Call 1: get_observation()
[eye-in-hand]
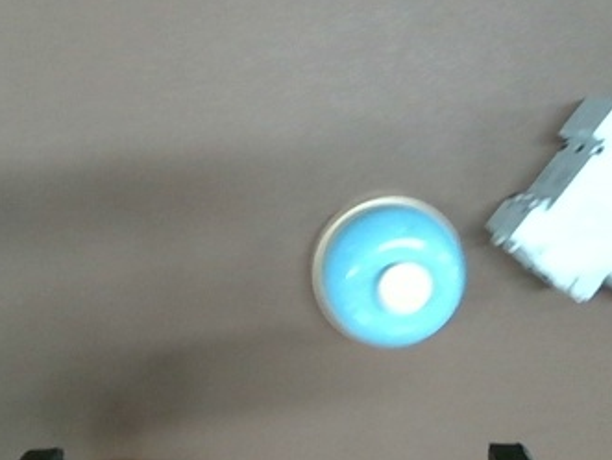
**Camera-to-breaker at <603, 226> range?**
about 28.3 cm

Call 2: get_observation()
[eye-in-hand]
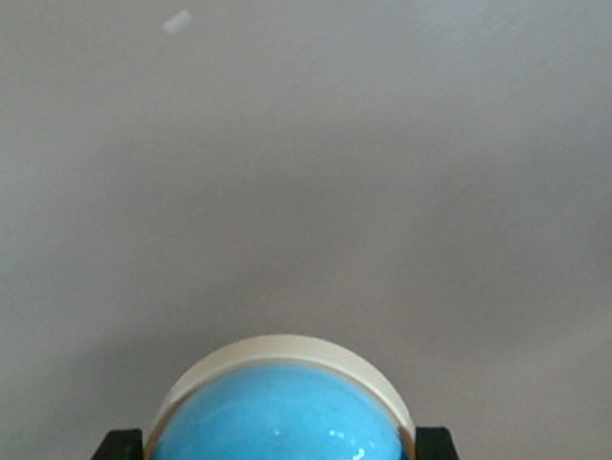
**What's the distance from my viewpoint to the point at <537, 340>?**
about 26.3 cm

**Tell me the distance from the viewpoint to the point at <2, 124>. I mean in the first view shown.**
about 29.6 cm

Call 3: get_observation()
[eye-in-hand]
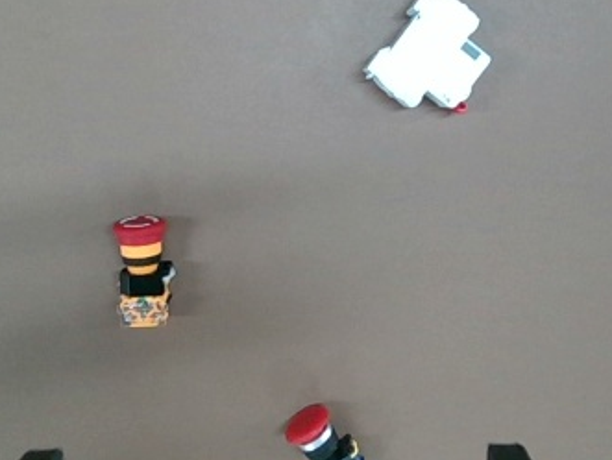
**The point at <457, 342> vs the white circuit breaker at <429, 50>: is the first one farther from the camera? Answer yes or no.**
yes

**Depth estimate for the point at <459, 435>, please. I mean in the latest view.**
about 57.7 cm

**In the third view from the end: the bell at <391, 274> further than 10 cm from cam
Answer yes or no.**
yes

